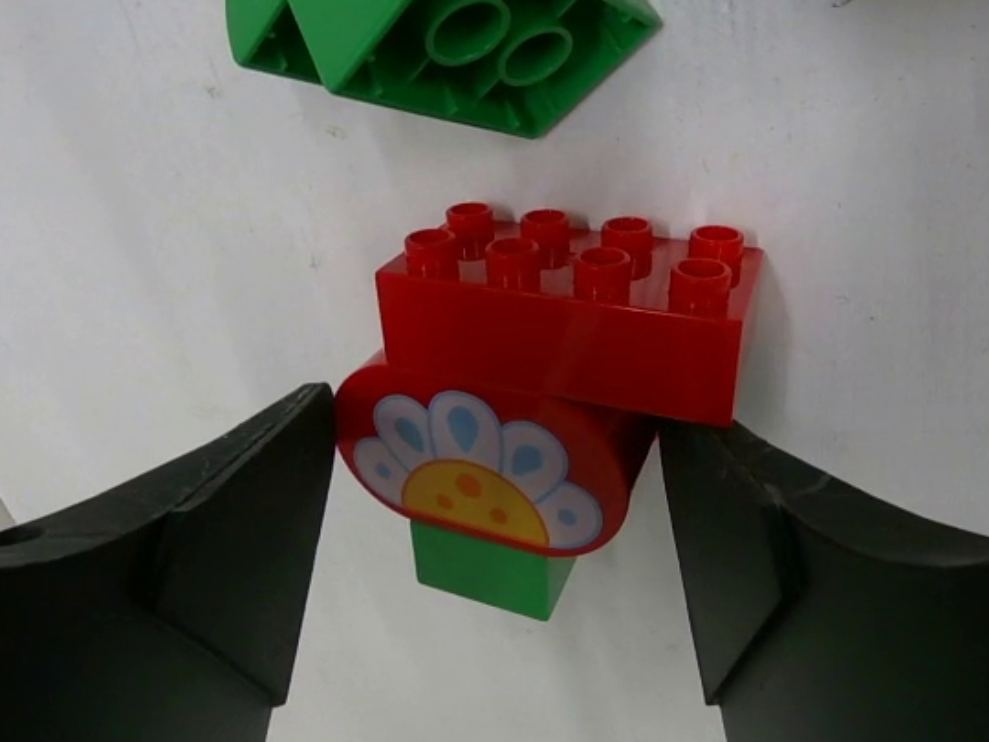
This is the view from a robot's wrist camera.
To close up the space between the gripper and the red brick at (574,323), which way should the gripper move sideways? Answer in JSON.
=> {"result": "right"}
What vertical direction in the picture is the red flower-printed lego at (482,460) from the green block at (491,574), up or down? Answer in JSON.
=> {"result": "up"}
Going from the red brick at (574,323) to the green block at (491,574), what are the camera-frame left/right, up/down and forward/back distances? [cm] Round it. Positive means left and down and forward. Answer in JSON.
=> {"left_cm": 1, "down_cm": 5, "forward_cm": 3}
